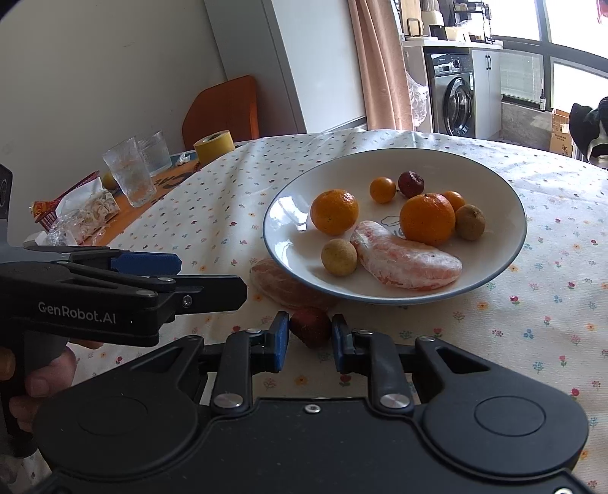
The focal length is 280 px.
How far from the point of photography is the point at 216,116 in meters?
1.073

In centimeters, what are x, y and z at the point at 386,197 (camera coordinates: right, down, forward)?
(6.9, -5.0, 25.6)

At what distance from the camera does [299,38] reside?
786mm

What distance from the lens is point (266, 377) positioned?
157 mm

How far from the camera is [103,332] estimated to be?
72mm

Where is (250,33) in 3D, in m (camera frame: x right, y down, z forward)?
(-0.235, -0.835, 0.835)

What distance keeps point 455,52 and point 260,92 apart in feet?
4.157

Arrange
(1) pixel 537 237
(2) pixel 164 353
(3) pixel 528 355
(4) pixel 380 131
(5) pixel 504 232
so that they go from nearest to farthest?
(2) pixel 164 353, (3) pixel 528 355, (5) pixel 504 232, (1) pixel 537 237, (4) pixel 380 131

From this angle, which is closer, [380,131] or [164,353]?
[164,353]

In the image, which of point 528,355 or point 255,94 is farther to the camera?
point 255,94

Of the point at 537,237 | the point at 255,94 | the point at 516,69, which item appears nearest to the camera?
the point at 537,237

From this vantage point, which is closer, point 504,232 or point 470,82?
point 504,232

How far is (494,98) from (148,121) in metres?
2.503

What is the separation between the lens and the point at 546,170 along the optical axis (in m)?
0.261

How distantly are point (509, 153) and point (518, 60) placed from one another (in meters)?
2.494

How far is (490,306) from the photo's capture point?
0.513ft

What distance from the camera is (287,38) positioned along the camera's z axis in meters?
0.763

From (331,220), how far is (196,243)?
0.516ft

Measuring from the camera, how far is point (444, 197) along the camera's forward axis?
0.193 meters

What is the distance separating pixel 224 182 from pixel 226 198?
0.262ft

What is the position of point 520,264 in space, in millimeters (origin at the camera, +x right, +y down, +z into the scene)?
(158, 10, 173)

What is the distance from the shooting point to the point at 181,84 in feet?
3.472

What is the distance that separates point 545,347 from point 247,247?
253 mm
